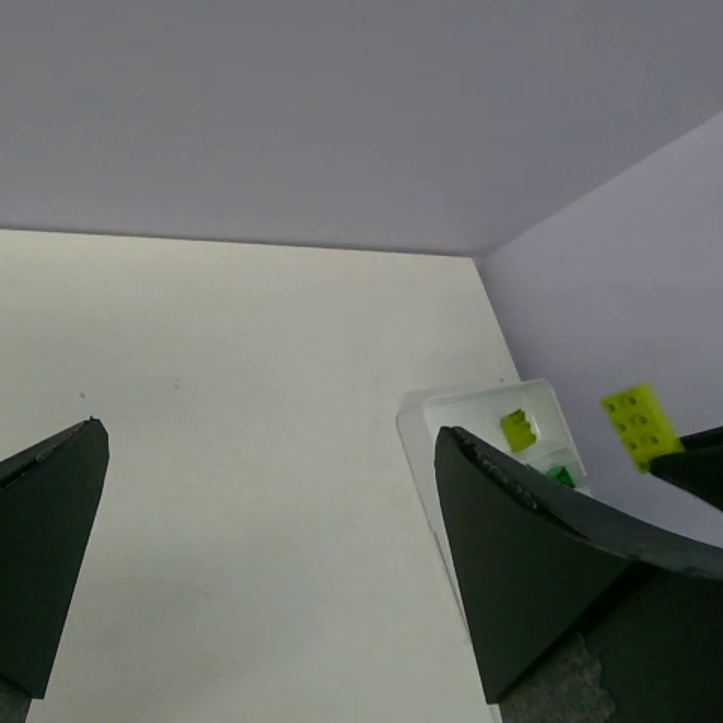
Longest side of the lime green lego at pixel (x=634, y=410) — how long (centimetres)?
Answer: That's around 5.2 centimeters.
